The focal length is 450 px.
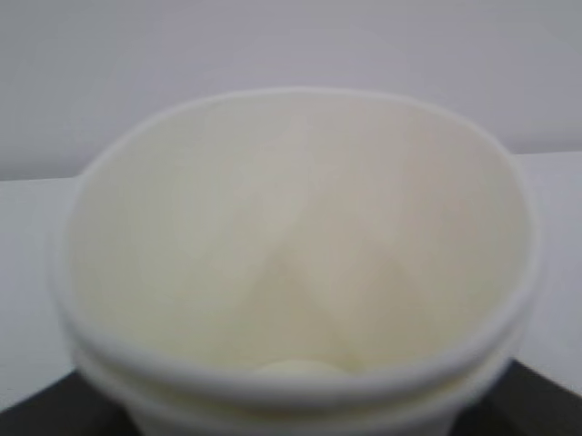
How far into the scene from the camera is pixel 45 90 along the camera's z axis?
0.32 meters

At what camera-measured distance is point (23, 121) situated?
0.33m

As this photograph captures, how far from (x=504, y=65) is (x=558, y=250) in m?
0.15

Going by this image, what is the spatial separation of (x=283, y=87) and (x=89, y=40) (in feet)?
0.44

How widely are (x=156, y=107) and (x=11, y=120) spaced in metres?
0.10

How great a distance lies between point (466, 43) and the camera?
32.2cm

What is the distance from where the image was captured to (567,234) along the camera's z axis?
27.3cm

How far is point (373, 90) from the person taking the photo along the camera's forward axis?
13.32 inches

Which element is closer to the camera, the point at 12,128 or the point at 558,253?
the point at 558,253

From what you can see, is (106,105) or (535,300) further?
(106,105)

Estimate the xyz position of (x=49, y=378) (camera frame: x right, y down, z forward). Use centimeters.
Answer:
(-10.0, 7.3, 18.8)

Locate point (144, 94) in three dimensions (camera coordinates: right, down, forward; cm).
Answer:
(-10.7, -7.9, 32.6)

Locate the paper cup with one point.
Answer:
(291, 236)

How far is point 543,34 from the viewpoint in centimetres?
32.2

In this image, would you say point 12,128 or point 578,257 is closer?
point 578,257

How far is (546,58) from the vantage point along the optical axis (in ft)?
1.09

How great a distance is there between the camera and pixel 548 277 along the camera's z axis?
0.791 feet

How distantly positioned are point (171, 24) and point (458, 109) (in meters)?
0.22
